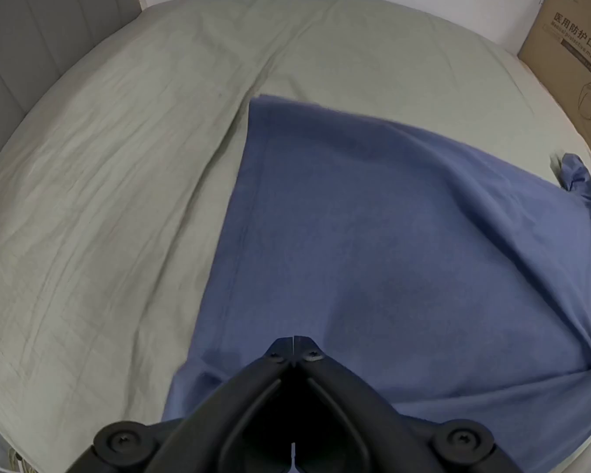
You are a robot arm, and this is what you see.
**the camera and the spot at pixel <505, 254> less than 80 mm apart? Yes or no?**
no

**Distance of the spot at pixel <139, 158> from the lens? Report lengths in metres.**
roughly 0.205 m

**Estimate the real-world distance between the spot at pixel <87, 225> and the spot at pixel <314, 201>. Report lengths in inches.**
roughly 8.0 in

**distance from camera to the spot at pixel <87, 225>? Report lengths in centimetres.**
roughly 17.4 cm

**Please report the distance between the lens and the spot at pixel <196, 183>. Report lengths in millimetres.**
roughly 193 mm

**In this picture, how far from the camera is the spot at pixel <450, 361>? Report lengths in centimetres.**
roughly 14.3 cm

